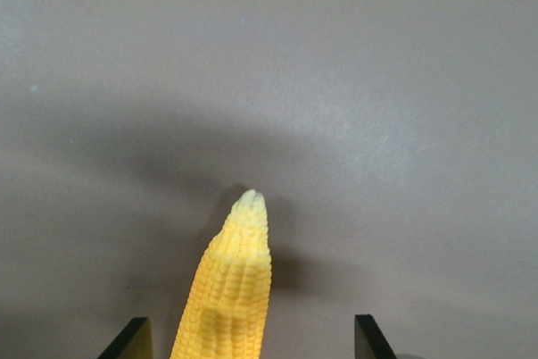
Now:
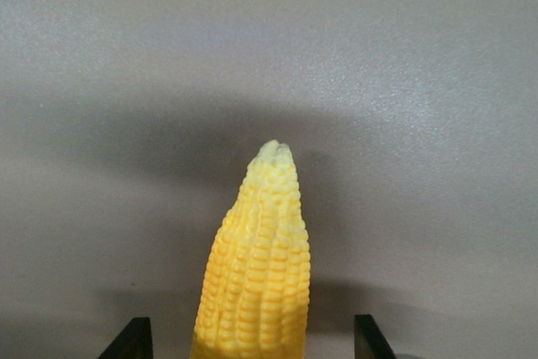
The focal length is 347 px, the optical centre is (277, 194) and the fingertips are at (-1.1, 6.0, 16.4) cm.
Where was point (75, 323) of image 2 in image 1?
[72, 315]
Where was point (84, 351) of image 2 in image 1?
[78, 340]
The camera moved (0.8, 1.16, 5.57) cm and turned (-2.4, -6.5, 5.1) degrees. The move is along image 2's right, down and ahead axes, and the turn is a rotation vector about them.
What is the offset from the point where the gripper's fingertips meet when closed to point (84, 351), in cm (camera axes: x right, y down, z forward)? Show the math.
In image 1: (78, 340)
Lens distortion: small
With the camera's turn undone = (78, 340) rotated by (2.4, 6.5, -5.1) degrees = (142, 330)
Shift in x = 142 - 84 = 58 px
Pixels from centre = 142 - 277 = -135 px
Depth = (focal length * move right - pixels from centre * move ahead) / shift = (347 * 0.8 - (-135) * 5.57) / 58 = (277.6 - (-751.95)) / 58 = 1029.55 / 58 = 17.8 cm
Right of the camera ≈ -10.0 cm
Down from the camera ≈ 8.2 cm
Offset = (right, down, depth) - fingertips = (-10.0, 8.2, 17.8) - (-1.1, 6.0, 16.4) = (-8.9, 2.2, 1.4) cm
Between the fingers? no
